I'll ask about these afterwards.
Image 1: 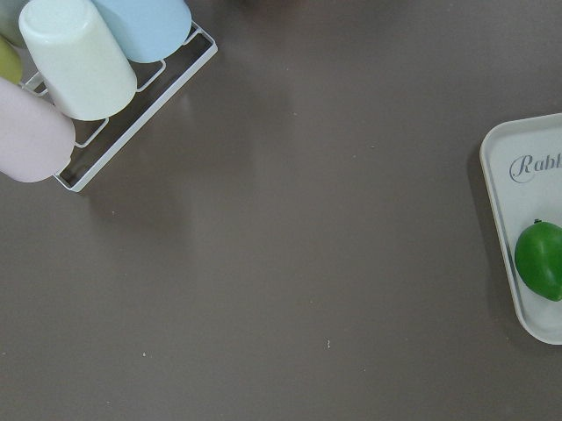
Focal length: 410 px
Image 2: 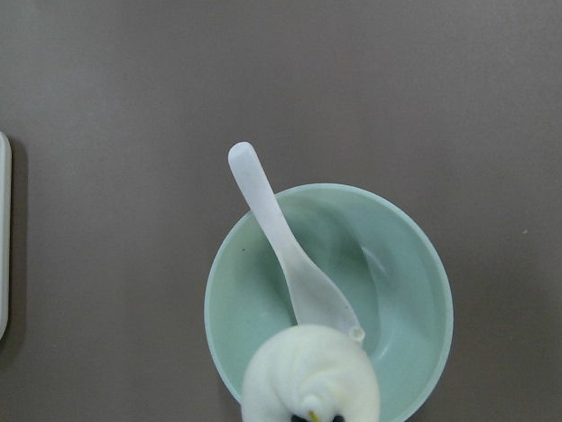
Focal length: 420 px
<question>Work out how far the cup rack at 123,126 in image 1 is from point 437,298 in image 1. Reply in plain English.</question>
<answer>Approximately 38 centimeters.</answer>
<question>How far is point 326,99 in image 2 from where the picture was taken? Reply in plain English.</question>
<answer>Roughly 30 centimeters.</answer>
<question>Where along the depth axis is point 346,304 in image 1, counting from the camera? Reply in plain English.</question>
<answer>The camera is 41 centimeters from point 346,304 in image 1.</answer>
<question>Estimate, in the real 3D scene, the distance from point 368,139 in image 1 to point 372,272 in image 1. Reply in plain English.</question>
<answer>14 centimeters</answer>
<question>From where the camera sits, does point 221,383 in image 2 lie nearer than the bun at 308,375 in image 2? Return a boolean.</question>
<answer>false</answer>
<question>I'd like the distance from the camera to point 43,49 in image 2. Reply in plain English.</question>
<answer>Estimated at 42 centimeters.</answer>
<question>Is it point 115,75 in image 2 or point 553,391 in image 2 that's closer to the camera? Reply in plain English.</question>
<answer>That's point 553,391 in image 2.</answer>
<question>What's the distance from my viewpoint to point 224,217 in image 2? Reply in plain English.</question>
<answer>Point 224,217 in image 2 sits about 31 centimeters away.</answer>
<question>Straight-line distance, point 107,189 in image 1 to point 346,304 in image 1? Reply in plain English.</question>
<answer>Straight line: 28 centimeters.</answer>
